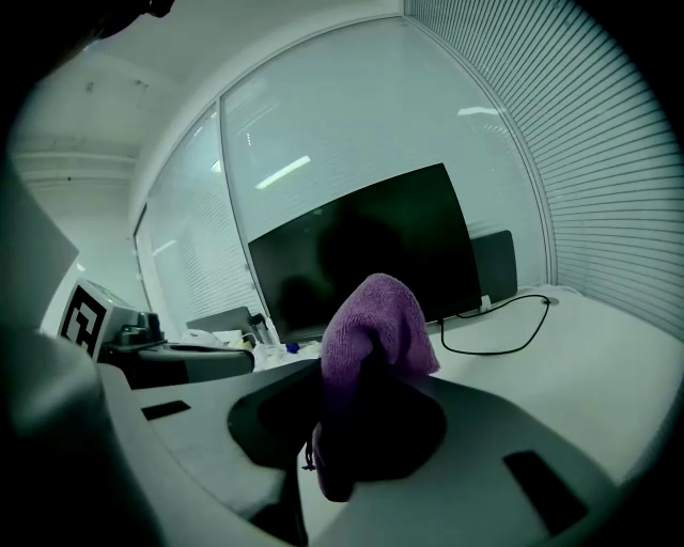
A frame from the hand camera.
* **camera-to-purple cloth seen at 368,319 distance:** 8.7 cm
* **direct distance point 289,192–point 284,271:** 35.9 cm
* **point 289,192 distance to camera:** 61.5 cm
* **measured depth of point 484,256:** 44.4 cm
